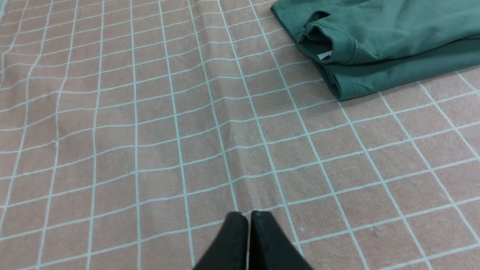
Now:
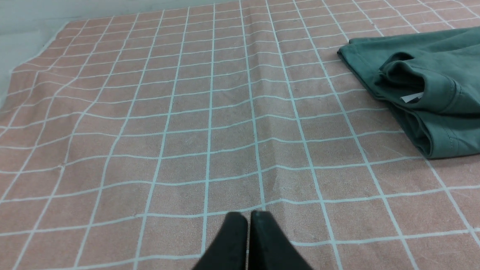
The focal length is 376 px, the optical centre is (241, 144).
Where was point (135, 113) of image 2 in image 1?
[104, 86]
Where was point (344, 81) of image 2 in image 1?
[277, 37]
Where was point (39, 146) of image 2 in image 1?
[29, 126]
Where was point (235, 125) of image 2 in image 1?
[193, 88]
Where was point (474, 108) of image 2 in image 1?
[370, 59]
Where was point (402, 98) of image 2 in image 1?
[318, 56]
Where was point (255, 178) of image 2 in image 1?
[215, 132]
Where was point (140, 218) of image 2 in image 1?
[133, 175]
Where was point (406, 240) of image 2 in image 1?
[322, 163]
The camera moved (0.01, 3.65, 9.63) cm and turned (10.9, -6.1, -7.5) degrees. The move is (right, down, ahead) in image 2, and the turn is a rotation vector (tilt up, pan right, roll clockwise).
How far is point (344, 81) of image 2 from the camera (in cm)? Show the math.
In image 1: (277, 37)
Lens distortion: small
Corrected for the turn = (277, 37) rotated by (-10.9, 6.1, 7.5) degrees = (325, 118)
Shift in y = 118 − 81 = 37 px
Pixels from centre = 118 − 144 = -26 px
Depth = (focal length × move down − pixels from centre × move ahead) / shift = (376 × 3.65 − (-26) × 9.63) / 37 = (1372.4 − (-250.38)) / 37 = 1622.78 / 37 = 43.9 cm
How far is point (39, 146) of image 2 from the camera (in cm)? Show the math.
In image 1: (29, 126)
Lens distortion: small
Corrected for the turn = (29, 126) rotated by (-10.9, 6.1, 7.5) degrees = (78, 173)
Shift in x = 78 − 39 = 39 px
Pixels from centre = 78 − 241 = -163 px
Depth = (focal length × move right − pixels from centre × move ahead) / shift = (376 × 0.01 − (-163) × 9.63) / 39 = (3.76 − (-1569.69)) / 39 = 1573.45 / 39 = 40.3 cm
